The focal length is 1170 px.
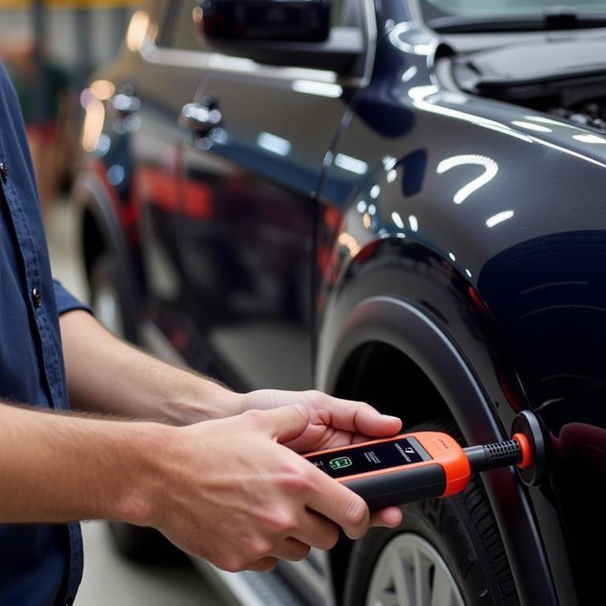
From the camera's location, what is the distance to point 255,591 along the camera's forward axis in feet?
6.56

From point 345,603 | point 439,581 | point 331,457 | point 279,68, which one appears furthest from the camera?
point 279,68

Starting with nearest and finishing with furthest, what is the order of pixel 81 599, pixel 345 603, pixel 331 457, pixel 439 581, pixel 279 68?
pixel 331 457
pixel 439 581
pixel 345 603
pixel 279 68
pixel 81 599

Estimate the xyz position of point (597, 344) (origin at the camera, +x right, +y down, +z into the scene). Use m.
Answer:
(0.27, 0.04, 1.06)

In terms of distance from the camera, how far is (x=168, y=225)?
2.52 m

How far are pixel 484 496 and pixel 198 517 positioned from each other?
0.39m

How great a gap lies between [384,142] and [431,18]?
12.2 inches

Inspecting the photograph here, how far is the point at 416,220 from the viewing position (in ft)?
4.61

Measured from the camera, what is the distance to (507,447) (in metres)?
1.12

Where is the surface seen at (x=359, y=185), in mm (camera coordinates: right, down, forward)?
(79, -163, 1618)

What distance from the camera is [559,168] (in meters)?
1.21

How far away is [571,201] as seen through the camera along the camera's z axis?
116cm

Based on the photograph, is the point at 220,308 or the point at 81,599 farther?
the point at 81,599

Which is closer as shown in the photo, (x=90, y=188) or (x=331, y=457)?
(x=331, y=457)

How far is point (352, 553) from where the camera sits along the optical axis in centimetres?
161

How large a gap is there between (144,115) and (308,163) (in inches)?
41.7

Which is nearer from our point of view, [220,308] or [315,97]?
[315,97]

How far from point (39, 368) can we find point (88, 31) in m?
6.78

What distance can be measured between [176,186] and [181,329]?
0.31 meters

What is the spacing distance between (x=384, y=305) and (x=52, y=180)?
6.61 m

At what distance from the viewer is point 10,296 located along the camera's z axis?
105 centimetres

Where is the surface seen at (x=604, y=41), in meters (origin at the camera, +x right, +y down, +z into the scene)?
(0.45, -0.39, 1.75)

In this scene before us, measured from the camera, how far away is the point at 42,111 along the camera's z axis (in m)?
7.44
